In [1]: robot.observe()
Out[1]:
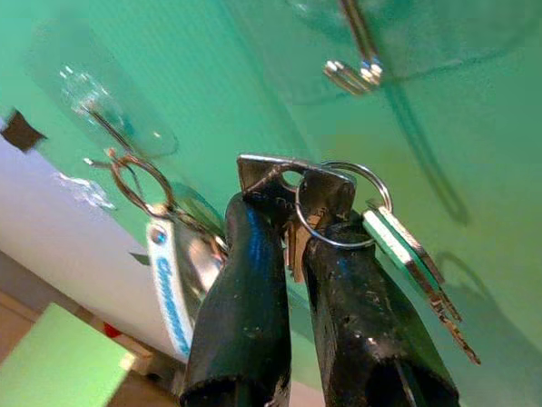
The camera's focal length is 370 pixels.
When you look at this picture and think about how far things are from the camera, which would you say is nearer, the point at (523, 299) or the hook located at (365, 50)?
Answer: The hook located at (365, 50)
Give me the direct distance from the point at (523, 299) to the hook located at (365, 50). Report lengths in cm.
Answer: Approx. 9.5 centimetres
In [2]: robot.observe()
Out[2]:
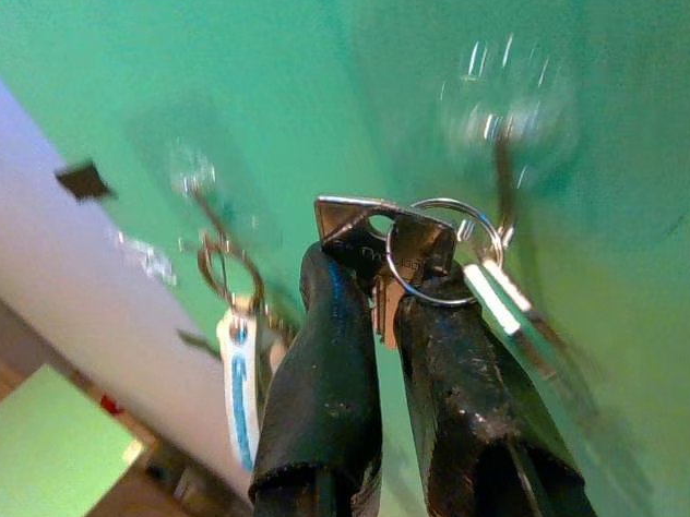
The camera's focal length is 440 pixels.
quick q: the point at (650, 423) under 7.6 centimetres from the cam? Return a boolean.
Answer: False
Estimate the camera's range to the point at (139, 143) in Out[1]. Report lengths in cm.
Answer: Approx. 14.6 centimetres
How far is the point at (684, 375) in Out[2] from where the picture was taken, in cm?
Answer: Approx. 10.5 centimetres
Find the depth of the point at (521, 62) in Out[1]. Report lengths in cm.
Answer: Approx. 7.0 centimetres
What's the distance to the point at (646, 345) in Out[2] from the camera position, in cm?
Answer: Approx. 10.5 centimetres
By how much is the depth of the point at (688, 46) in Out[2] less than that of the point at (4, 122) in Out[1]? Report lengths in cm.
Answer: 13.3 centimetres
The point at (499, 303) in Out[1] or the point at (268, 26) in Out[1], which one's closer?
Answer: The point at (268, 26) in Out[1]
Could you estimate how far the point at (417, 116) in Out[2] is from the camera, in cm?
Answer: Approx. 9.5 centimetres
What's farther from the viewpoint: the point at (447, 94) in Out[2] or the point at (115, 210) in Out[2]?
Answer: The point at (115, 210) in Out[2]
